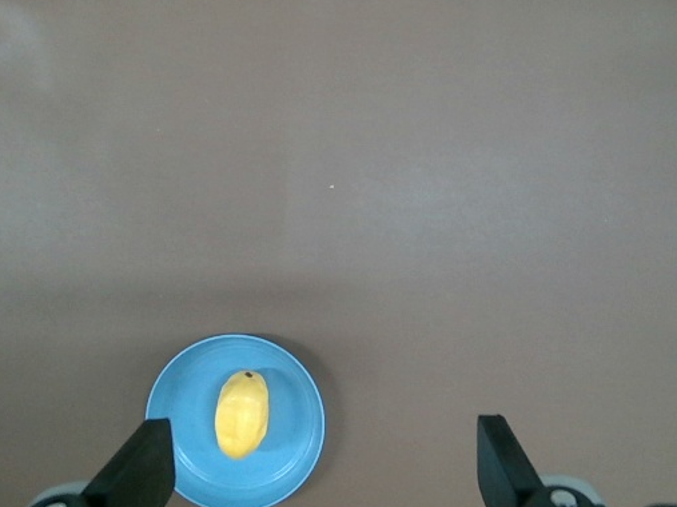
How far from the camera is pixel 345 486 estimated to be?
59.6 centimetres

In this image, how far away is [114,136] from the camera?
1.964 ft

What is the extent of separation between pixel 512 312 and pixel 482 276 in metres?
0.053

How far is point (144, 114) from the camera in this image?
0.596 m

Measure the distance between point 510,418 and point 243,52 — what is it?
518 millimetres

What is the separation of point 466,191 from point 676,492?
420mm

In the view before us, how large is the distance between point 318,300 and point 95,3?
429 mm

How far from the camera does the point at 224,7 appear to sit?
0.588 m

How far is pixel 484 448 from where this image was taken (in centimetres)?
14.0

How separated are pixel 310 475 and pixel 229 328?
192 millimetres

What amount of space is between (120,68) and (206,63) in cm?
9.9

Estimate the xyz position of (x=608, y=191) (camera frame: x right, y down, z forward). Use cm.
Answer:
(30.7, -7.1, 57.2)

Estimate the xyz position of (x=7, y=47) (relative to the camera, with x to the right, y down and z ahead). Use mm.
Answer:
(-383, -239, 601)

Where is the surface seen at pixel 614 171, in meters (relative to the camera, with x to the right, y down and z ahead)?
(0.315, -0.094, 0.571)

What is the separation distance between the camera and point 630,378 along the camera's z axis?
57.7 centimetres

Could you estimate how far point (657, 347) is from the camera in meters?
0.574

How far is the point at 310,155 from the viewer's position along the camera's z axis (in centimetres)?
58.8

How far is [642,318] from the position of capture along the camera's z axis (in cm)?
57.4
